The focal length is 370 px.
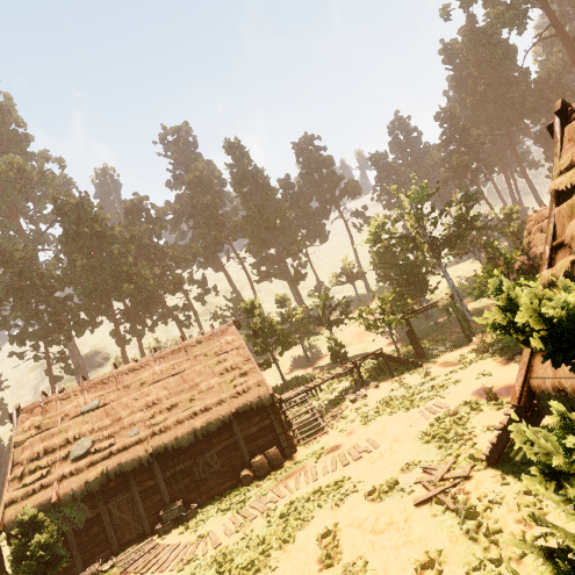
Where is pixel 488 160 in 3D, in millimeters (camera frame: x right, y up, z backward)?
(31461, 19902, -55698)

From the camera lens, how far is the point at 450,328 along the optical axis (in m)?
33.8

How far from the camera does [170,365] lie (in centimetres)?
2211

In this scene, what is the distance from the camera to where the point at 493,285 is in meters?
3.33

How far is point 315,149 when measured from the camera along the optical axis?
216 ft

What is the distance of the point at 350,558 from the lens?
1036cm

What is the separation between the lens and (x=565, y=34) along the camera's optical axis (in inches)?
1756

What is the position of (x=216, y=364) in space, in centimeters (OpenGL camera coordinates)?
(-402, -432, -2183)

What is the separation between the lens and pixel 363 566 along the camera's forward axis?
9.83 meters

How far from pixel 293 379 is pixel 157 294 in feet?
96.2

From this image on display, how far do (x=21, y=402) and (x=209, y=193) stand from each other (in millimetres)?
56646

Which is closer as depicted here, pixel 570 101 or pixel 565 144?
pixel 565 144

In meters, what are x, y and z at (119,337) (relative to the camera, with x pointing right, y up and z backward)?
(-20.36, -5.89, -46.53)

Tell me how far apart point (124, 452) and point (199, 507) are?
4389 mm

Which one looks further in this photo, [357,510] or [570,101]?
[570,101]

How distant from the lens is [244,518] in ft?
49.5

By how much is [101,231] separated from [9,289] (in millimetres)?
10941

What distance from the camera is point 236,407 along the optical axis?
63.8 feet

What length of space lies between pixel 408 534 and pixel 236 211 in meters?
63.1

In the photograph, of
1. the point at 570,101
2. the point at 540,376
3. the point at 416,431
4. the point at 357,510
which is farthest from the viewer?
the point at 570,101

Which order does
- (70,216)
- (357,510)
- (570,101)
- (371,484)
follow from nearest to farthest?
(357,510)
(371,484)
(70,216)
(570,101)

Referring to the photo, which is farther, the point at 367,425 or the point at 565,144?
the point at 367,425

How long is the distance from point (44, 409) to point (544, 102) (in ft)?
235
